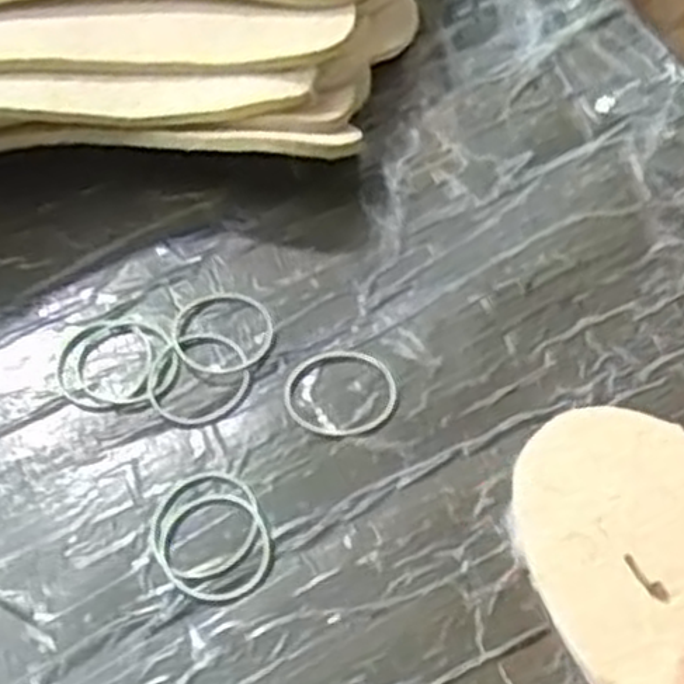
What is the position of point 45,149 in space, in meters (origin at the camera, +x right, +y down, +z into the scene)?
(-0.125, -0.080, 0.474)

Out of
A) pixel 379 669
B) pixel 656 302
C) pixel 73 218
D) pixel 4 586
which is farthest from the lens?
pixel 73 218

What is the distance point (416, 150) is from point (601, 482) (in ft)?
0.627

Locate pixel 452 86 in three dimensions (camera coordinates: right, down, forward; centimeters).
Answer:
(5.2, -11.5, 49.4)

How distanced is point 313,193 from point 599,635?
9.25 inches

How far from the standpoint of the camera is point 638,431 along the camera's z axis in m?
0.355

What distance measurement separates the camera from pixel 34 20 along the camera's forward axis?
18.57 inches

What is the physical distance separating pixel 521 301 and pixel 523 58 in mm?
138

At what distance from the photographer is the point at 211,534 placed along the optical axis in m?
0.376

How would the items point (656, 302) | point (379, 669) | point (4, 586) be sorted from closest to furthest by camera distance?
point (379, 669), point (4, 586), point (656, 302)

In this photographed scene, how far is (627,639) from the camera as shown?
313mm

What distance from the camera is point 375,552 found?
1.197 ft

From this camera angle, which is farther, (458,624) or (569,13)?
(569,13)

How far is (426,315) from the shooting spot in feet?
1.379

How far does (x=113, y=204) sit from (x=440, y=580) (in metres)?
0.226

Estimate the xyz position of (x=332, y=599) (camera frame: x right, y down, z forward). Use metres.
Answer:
(-0.003, 0.090, 0.357)

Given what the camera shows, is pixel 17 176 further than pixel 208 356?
Yes

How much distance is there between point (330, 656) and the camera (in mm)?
345

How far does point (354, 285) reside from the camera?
0.437 meters

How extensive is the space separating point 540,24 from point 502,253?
0.136 m

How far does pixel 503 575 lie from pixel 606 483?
48 mm

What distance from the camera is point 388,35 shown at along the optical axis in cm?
50.5

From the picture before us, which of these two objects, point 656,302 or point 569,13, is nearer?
point 656,302
